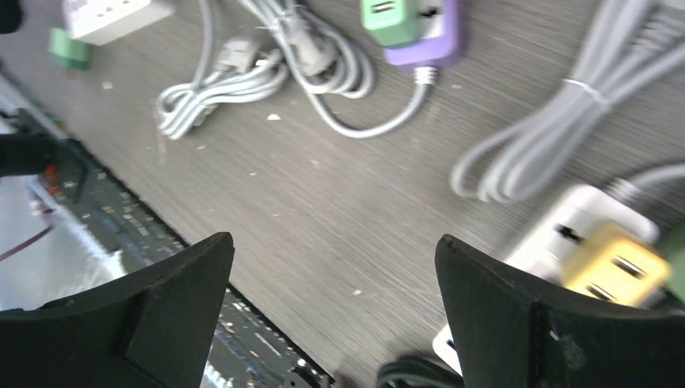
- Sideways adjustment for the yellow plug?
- Right 13.6 cm.
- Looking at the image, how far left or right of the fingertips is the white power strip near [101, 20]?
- Left 26.8 cm.
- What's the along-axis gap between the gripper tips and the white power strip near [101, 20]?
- Approximately 33.0 cm.
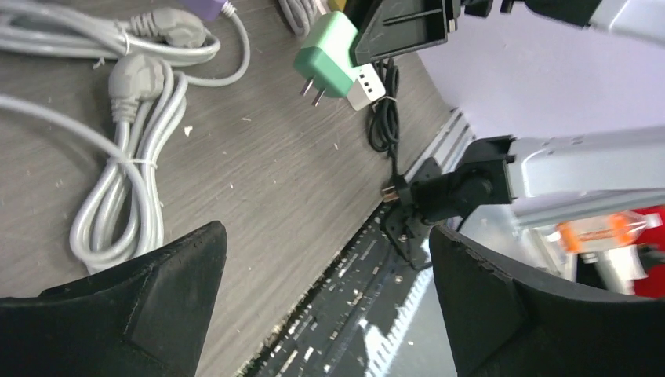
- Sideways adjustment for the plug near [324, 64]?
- Left 0.3 cm.
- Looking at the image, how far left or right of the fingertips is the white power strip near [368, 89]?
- Right 5.3 cm.
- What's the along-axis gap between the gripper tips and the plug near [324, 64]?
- Approximately 12.9 cm.
